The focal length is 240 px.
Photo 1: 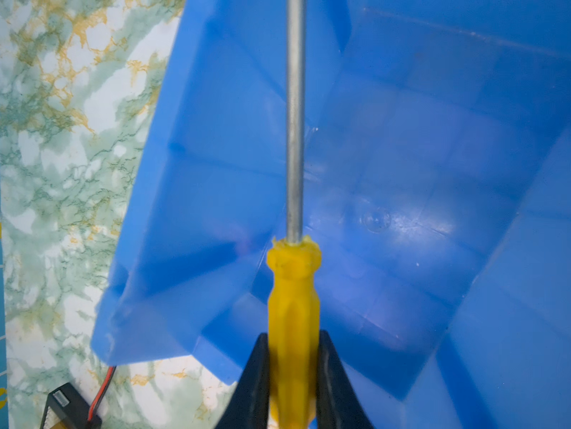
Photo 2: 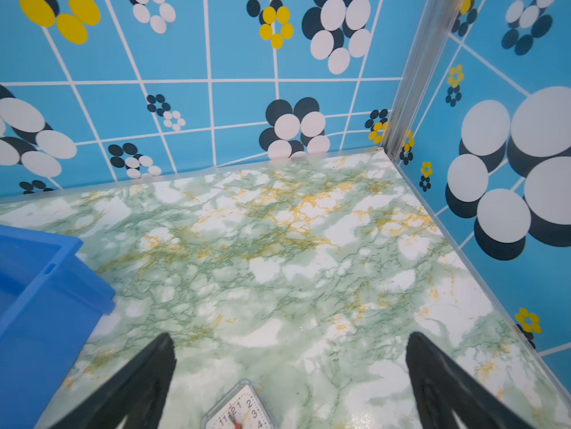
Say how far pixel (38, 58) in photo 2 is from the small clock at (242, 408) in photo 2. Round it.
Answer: ~20 in
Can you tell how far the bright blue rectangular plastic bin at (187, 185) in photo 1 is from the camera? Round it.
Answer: ~3 in
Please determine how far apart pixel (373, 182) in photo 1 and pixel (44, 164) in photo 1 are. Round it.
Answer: ~15 in
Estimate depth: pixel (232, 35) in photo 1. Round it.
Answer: ~3 in
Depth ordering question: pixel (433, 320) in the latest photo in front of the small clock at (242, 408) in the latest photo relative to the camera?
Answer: No
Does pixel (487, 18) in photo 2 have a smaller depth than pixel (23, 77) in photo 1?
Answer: No
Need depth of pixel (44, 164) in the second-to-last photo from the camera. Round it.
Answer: ~11 in
